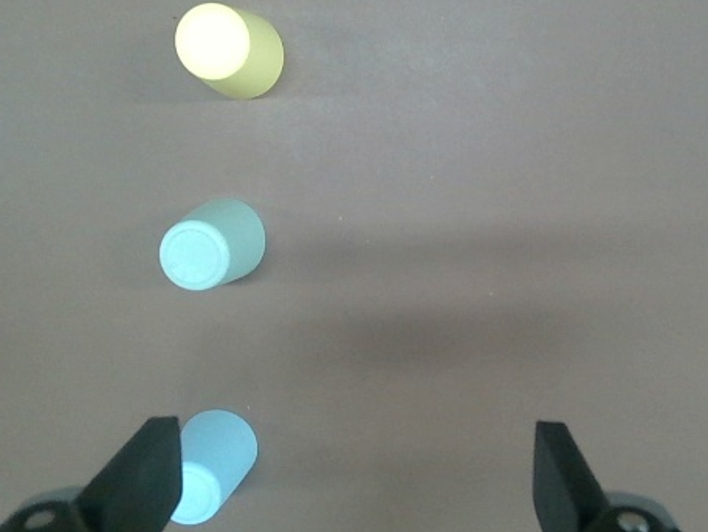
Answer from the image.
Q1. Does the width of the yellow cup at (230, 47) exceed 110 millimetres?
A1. No.

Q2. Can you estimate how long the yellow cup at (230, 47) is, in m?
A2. 0.094 metres.

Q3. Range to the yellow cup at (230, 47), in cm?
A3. 44.9 centimetres.

